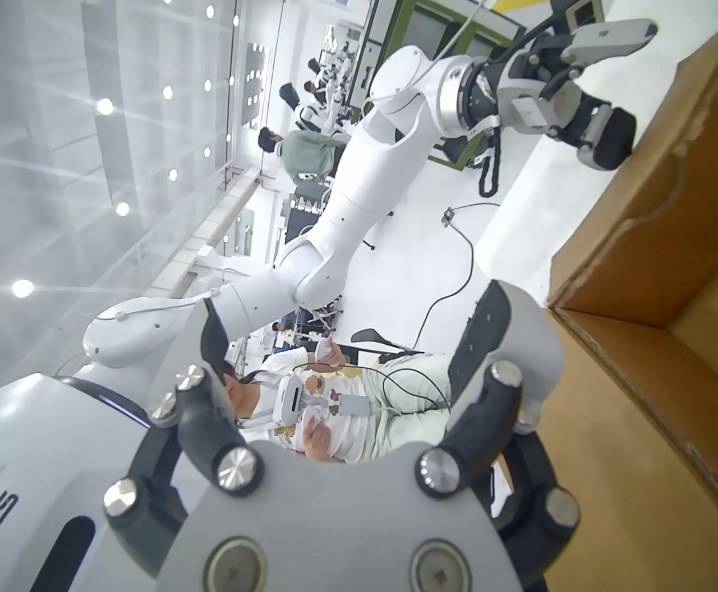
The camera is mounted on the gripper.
What's the distance to the surface at (234, 208) from the camera position, in feet? Round it.

19 feet

which of the surface at (576, 219) and the surface at (376, 39) does the camera see from farther away

The surface at (376, 39)

i need the depth for the surface at (72, 222)
Answer in feet. Round it.

12 feet

Which of these two is further from the camera: the surface at (219, 198), the surface at (612, 134)?

The surface at (219, 198)

In this picture, how far from the camera is the surface at (226, 145), in feet? Round it.

20 feet

In the actual world, the surface at (576, 219) is how far from the surface at (72, 222), in feet? Round it.

18 feet

